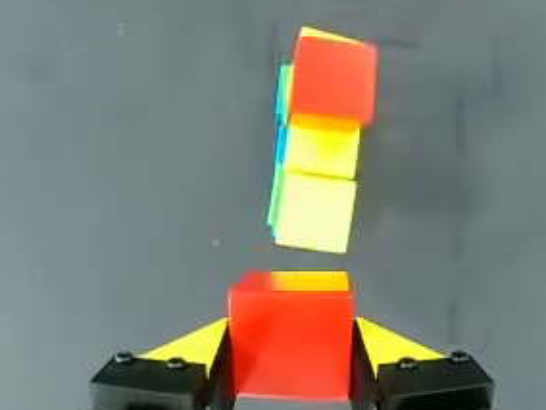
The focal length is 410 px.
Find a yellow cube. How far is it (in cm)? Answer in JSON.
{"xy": [318, 205], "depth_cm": 16.8}
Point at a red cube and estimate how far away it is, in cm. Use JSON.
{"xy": [335, 70], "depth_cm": 14.2}
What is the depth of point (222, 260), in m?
0.253
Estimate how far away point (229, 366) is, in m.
0.100
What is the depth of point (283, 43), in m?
0.261
